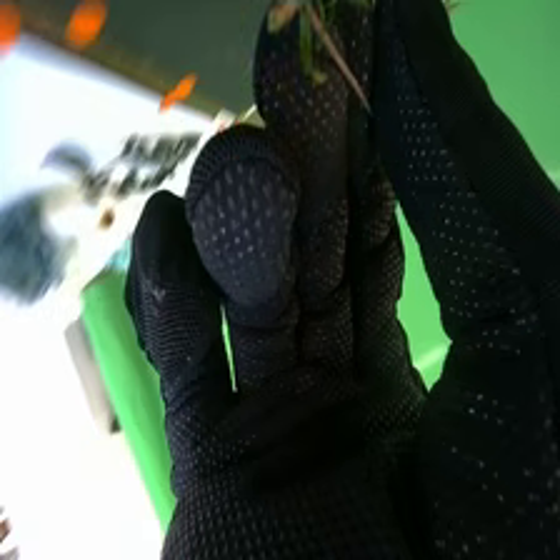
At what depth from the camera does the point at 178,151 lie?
0.928 feet

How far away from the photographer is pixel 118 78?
0.159 m

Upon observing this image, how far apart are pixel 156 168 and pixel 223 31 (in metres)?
0.125

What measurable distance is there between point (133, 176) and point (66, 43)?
0.454 feet

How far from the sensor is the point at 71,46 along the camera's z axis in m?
0.127

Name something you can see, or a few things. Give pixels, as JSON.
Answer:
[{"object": "pinched sprig", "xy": [306, 46]}]

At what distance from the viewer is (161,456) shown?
1.090m

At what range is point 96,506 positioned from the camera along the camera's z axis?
9.335 feet

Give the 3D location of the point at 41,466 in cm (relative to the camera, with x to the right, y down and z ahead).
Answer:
(-239.3, 105.2, 277.5)

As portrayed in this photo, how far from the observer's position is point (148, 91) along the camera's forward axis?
18.5 centimetres

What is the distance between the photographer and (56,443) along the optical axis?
2.778 metres

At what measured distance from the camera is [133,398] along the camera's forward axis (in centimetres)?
107.4

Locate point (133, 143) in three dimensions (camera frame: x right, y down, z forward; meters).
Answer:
(-0.116, -0.059, 0.219)
